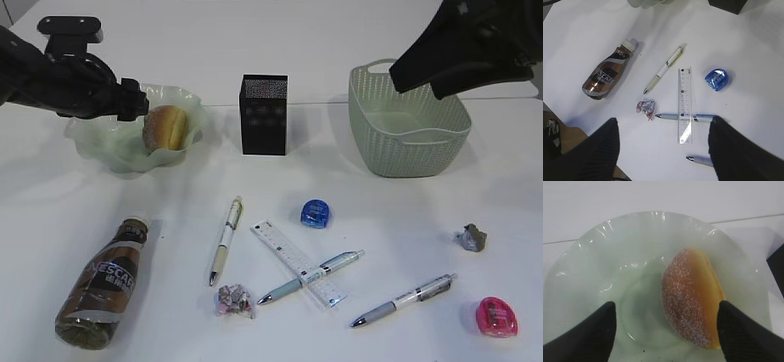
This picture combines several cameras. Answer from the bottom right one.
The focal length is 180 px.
Relative to the end effector, the bread at pixel [691, 296] falls on the right.
Counting only the direction the gripper points, the plate at pixel [588, 279] is ahead of the jaw tips by 8.8cm.
Moving straight along its axis, the tool tip reaches the level of the bread at pixel [691, 296] after 4.7cm.
The arm's lateral step to align the jaws with the plate at pixel [588, 279] is 8.7cm left.
